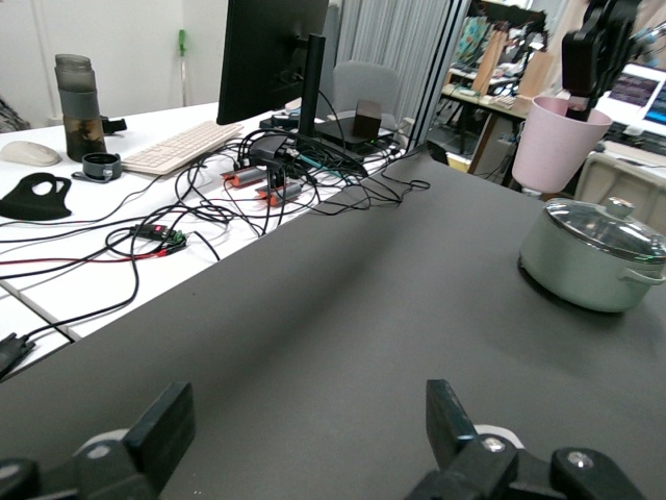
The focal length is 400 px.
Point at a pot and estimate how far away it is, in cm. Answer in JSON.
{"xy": [590, 254], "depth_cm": 72.0}
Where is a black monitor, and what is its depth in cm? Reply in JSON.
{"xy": [269, 31], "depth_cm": 85.2}
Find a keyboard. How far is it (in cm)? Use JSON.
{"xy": [172, 153], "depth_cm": 97.9}
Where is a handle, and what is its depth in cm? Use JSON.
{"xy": [632, 275], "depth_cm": 69.8}
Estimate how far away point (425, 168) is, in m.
1.300
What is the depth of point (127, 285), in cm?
60.5
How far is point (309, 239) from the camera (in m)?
0.803
